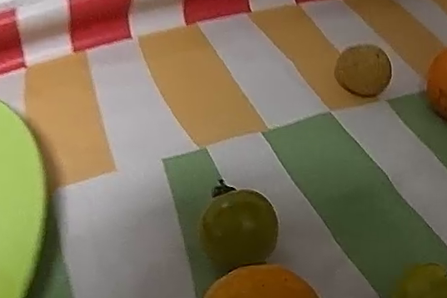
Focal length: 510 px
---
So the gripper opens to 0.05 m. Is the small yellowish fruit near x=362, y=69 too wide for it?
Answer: Nope
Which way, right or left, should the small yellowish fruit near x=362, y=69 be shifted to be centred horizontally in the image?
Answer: Left
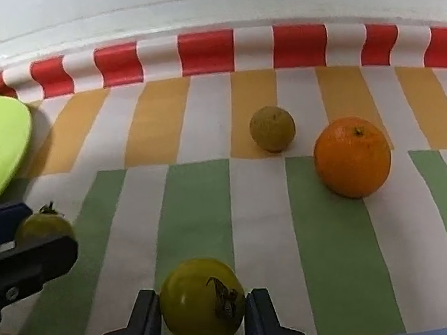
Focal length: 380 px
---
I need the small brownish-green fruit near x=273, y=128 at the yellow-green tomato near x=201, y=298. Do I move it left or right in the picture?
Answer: Left
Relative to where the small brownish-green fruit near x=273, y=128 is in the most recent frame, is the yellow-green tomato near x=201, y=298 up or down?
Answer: Down
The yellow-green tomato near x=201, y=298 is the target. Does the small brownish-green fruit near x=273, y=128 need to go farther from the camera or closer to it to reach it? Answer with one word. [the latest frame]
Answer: Closer
